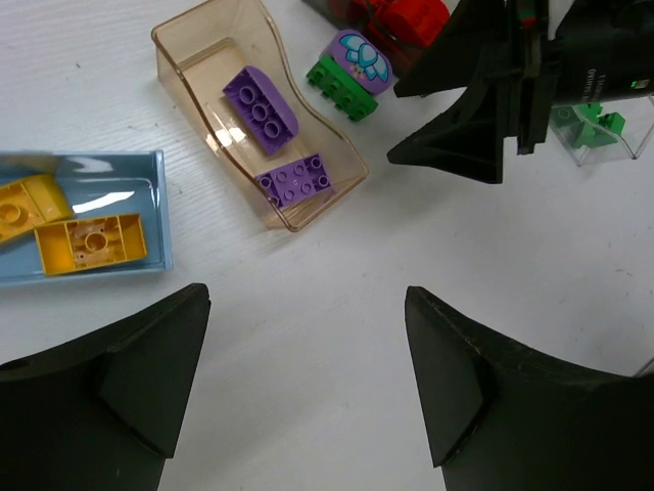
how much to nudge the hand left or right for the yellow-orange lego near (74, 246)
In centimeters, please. 15.3 centimeters to the left
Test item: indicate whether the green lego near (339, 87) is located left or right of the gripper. Right
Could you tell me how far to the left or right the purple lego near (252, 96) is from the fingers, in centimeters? 5.0 centimeters to the left
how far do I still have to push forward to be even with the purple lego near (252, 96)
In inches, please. Roughly 8.6 inches
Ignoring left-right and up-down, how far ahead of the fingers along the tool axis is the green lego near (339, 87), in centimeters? Roughly 24.6 centimeters
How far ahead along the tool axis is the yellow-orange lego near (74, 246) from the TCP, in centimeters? Roughly 8.0 centimeters
